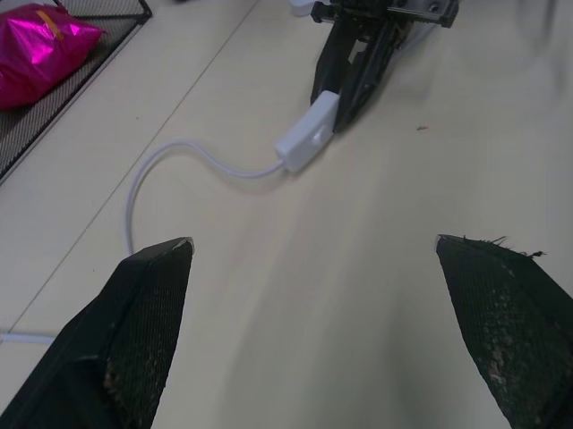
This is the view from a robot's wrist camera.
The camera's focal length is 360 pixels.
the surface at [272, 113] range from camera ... 29.0 cm
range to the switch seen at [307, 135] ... 23.6 cm
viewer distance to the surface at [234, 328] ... 20.9 cm
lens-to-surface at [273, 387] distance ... 18.4 cm
